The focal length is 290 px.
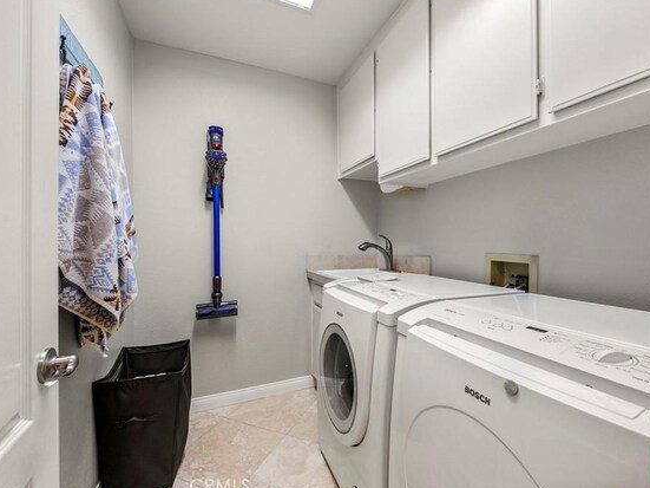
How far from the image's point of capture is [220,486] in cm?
128

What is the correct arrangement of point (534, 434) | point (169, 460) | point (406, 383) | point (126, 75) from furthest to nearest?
point (126, 75), point (169, 460), point (406, 383), point (534, 434)

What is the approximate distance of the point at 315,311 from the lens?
203 centimetres

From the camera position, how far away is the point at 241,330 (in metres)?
1.96

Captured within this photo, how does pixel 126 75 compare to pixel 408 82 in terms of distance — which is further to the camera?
pixel 126 75

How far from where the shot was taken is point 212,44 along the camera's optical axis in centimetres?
178

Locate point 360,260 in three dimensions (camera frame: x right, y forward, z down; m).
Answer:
(0.30, 2.27, 0.13)

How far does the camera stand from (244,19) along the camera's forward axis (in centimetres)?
156

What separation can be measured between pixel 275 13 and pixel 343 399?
1899 millimetres

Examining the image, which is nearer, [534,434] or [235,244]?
[534,434]

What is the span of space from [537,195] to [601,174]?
225mm

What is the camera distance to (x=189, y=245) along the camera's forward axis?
6.09 ft

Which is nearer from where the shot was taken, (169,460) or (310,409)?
(169,460)

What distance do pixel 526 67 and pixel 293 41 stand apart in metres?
1.36

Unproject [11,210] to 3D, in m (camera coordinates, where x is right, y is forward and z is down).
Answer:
(-0.49, 0.48, -0.05)

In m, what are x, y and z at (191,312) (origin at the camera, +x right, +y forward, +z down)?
(-0.83, 1.86, 0.43)

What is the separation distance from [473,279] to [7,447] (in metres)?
1.62

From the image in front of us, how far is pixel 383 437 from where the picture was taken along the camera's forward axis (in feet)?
2.74

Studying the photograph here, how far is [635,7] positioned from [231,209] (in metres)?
1.91

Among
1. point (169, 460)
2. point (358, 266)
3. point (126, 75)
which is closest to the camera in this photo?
point (169, 460)

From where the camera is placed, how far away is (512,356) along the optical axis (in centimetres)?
54

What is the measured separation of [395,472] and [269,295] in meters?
1.41

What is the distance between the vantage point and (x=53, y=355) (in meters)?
0.59
